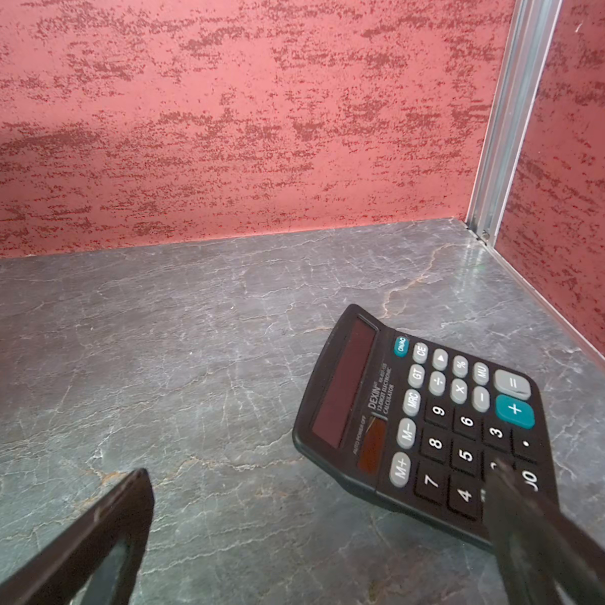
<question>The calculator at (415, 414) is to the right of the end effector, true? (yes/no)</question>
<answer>Yes.</answer>
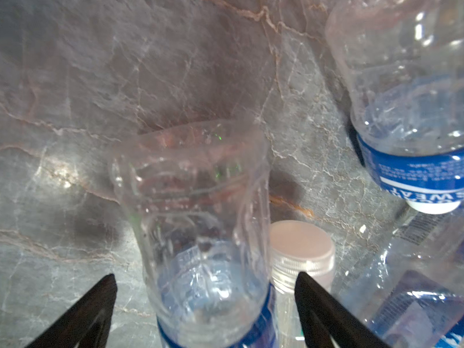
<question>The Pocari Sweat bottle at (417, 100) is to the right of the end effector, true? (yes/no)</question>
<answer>Yes.</answer>
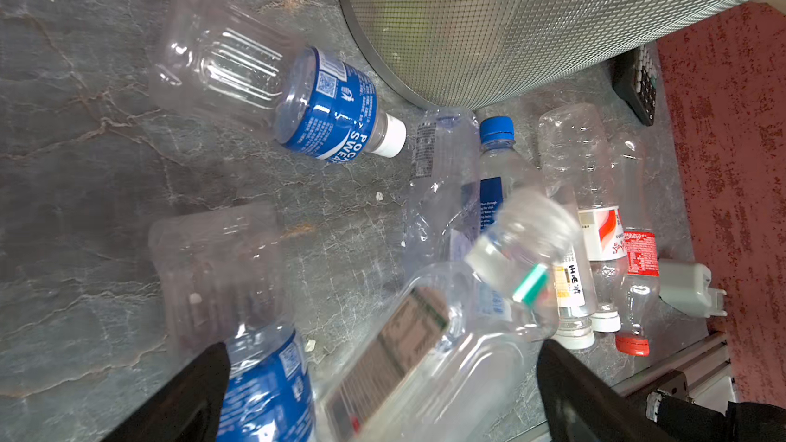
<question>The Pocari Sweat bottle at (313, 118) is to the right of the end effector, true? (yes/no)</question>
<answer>No.</answer>
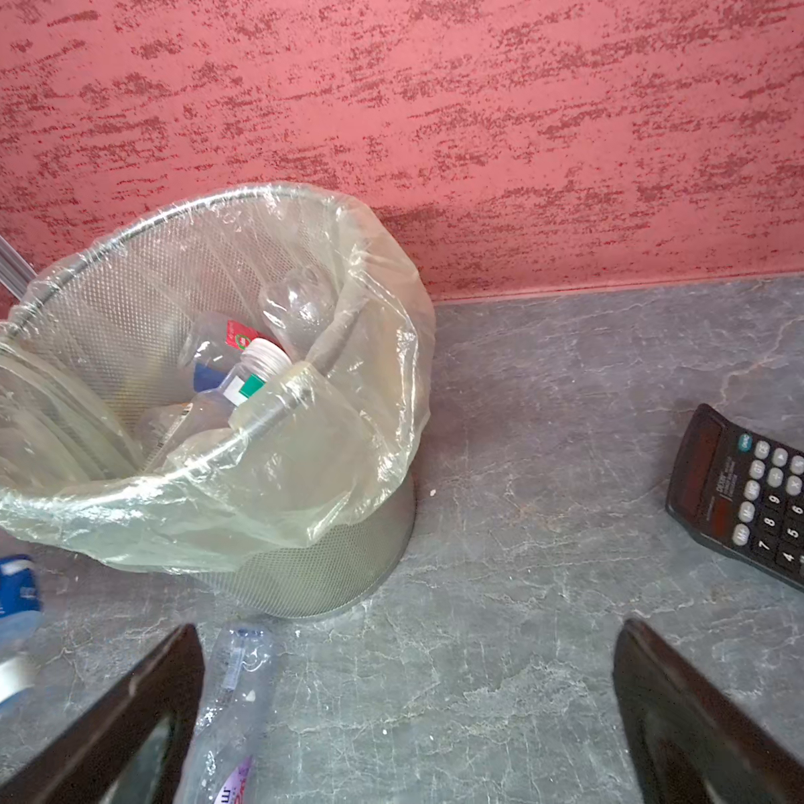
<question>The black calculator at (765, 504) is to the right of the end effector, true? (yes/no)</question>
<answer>Yes.</answer>
